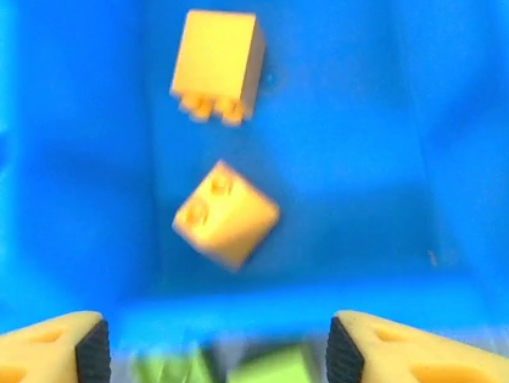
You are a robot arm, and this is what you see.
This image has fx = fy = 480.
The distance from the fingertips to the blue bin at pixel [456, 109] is 0.110 m.
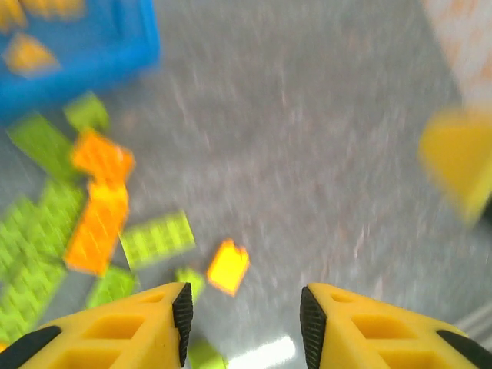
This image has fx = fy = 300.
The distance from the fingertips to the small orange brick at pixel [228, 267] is 0.217 m.
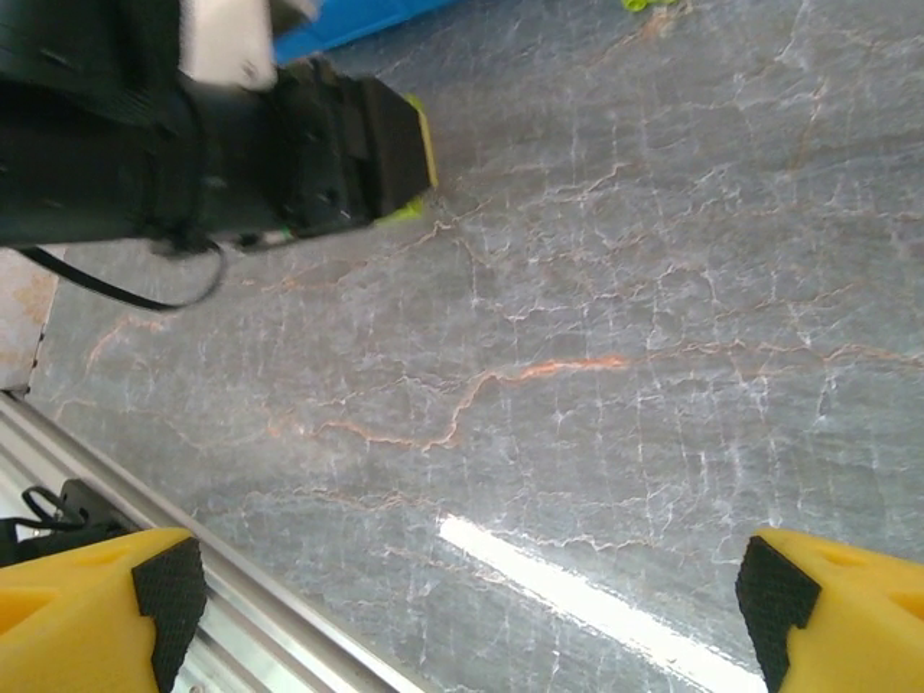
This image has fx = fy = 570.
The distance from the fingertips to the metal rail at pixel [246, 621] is 0.353 m.
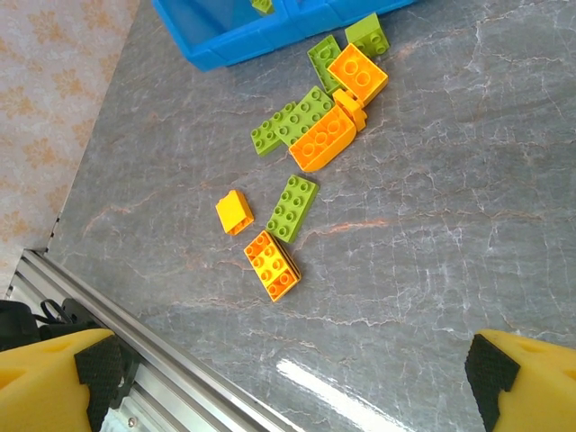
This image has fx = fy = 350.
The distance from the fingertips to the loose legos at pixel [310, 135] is 0.275 m.
